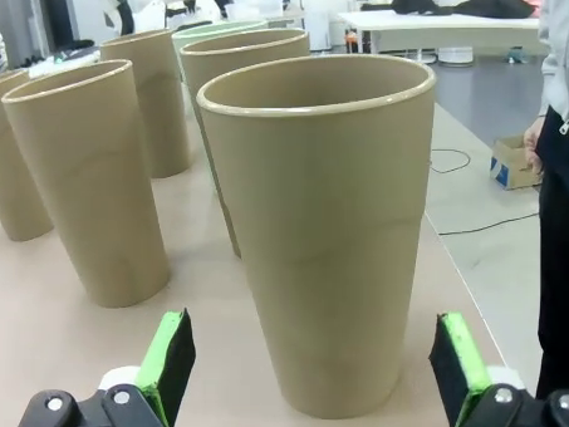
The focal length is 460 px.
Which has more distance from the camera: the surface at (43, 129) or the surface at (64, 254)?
the surface at (64, 254)
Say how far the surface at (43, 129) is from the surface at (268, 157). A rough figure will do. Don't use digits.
one hundred sixty-five millimetres
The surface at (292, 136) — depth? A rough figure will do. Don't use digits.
one hundred thirty-two millimetres
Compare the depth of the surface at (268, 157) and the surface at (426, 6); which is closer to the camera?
the surface at (268, 157)
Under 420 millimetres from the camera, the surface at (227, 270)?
yes
